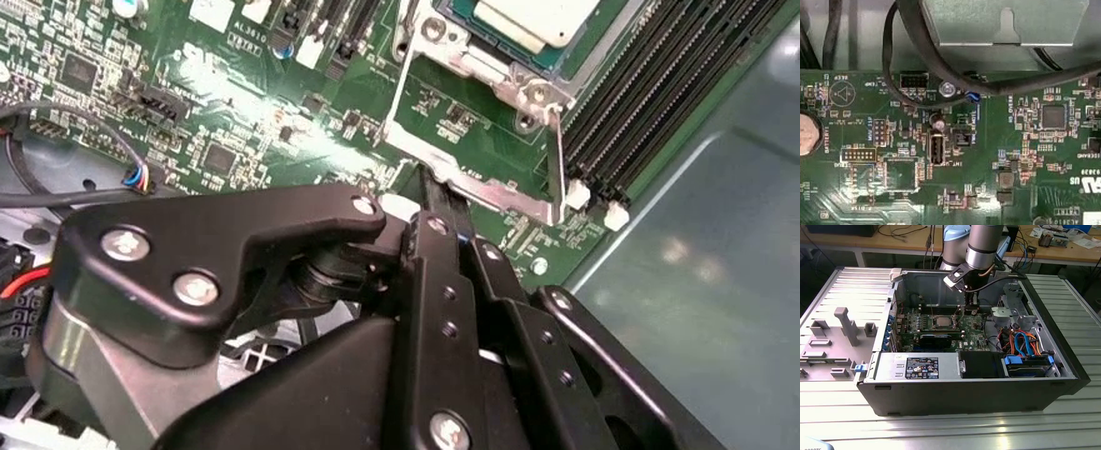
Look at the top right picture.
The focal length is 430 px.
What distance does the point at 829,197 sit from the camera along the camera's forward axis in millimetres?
206

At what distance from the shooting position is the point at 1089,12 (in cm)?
22.4

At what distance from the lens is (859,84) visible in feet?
0.659

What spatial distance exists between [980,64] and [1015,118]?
3.2 cm

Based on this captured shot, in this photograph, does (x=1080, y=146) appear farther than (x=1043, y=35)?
Yes

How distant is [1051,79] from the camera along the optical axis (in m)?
0.204

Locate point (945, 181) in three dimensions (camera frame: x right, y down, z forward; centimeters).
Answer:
(-0.3, 3.3, 21.2)

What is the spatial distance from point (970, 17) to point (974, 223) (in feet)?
0.409

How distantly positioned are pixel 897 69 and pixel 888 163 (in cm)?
4.7

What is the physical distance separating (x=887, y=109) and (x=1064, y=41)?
10.2 centimetres

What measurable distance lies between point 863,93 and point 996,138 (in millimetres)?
68

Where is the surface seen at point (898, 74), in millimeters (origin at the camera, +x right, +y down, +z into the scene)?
(-25, -18, 202)

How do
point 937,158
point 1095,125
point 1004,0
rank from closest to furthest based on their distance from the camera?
point 1004,0
point 937,158
point 1095,125

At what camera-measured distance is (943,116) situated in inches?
8.05

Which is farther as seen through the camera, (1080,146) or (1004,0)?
(1080,146)

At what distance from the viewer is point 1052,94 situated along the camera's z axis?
213mm

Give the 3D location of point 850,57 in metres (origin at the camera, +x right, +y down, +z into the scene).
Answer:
(-0.052, -0.028, 0.213)

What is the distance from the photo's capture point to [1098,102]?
0.709 feet

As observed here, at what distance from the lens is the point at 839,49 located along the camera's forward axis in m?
0.212

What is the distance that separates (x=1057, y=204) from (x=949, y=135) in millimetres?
64

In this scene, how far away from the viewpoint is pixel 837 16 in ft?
0.686

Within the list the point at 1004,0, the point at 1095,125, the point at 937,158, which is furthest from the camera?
the point at 1095,125
